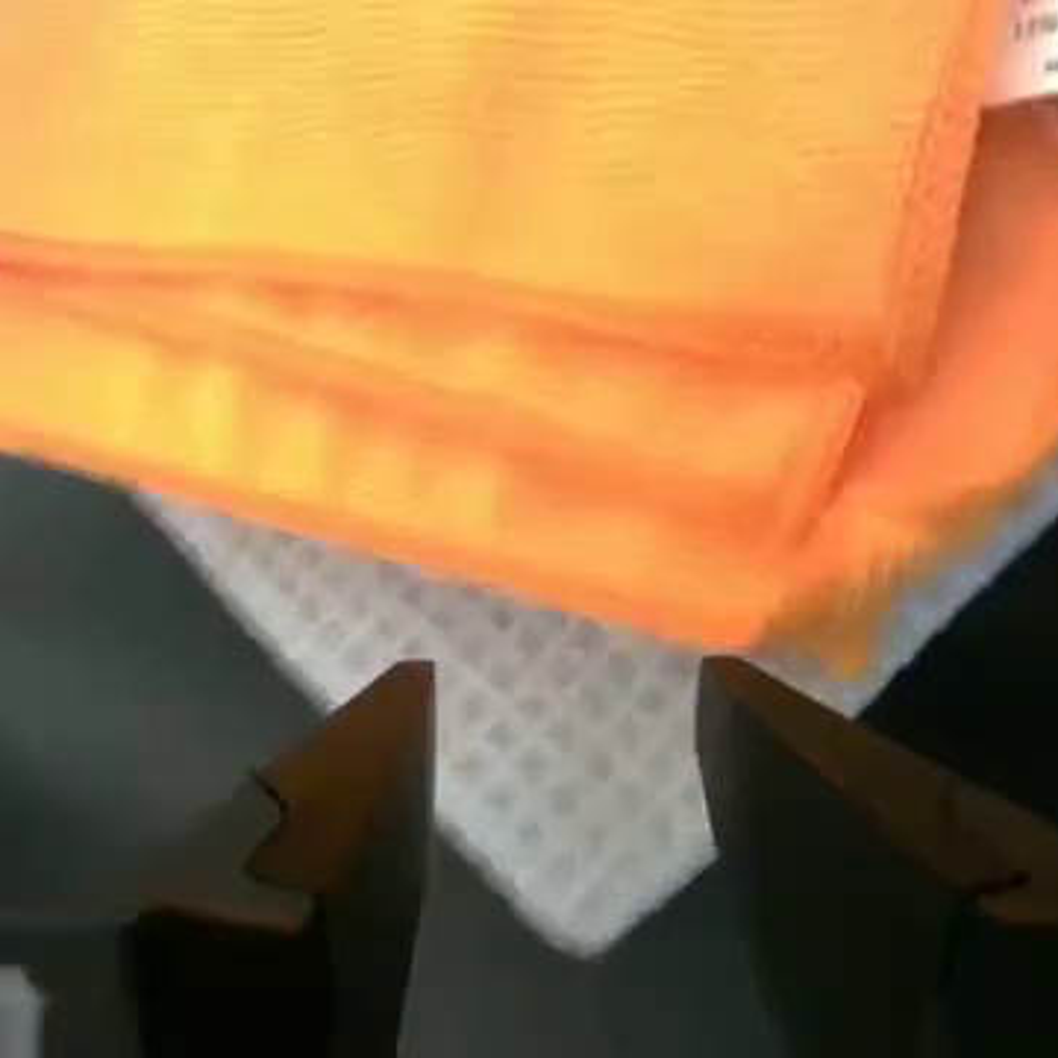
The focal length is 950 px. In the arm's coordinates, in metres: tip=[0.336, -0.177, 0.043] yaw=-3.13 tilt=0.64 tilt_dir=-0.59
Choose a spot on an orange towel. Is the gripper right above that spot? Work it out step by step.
Orange towel: at (589, 298)
Spot straight below the gripper: (666, 659)
Gap right in the picture: about -0.003 m
Gap up in the picture: about 0.048 m
Picture right, in the arm's axes = (cos(yaw), sin(yaw)) = (cos(-3.13), sin(-3.13)) = (-1.000, -0.012)
Picture up, in the arm's axes = (-sin(yaw), cos(yaw)) = (0.012, -1.000)
Move = gap right * picture right + gap up * picture up = -0.003 * (-1.000, -0.012) + 0.048 * (0.012, -1.000) = (0.004, -0.048) m
New position = tip + move = (0.336, -0.177) + (0.004, -0.048) = (0.340, -0.225) m
Length of the move = sqrt(0.004^2 + (-0.048)^2) = 0.048 m
Lined up (within 0.02 m)? 0.048 >= 0.02, so no
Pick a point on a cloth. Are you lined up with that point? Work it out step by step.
Cloth: at (568, 792)
Spot straight below the gripper: (666, 659)
Gap right in the picture: about -0.015 m
Gap up in the picture: about -0.022 m
Picture right, in the arm's axes = (cos(yaw), sin(yaw)) = (cos(-3.13), sin(-3.13)) = (-1.000, -0.012)
Picture up, in the arm's axes = (-sin(yaw), cos(yaw)) = (0.012, -1.000)
Move = gap right * picture right + gap up * picture up = -0.015 * (-1.000, -0.012) + (-0.022) * (0.012, -1.000) = (0.015, 0.022) m
New position = tip + move = (0.336, -0.177) + (0.015, 0.022) = (0.351, -0.155) m
Length of the move = sqrt(0.015^2 + 0.022^2) = 0.027 m
Lined up (within 0.02 m)? 0.027 >= 0.02, so no
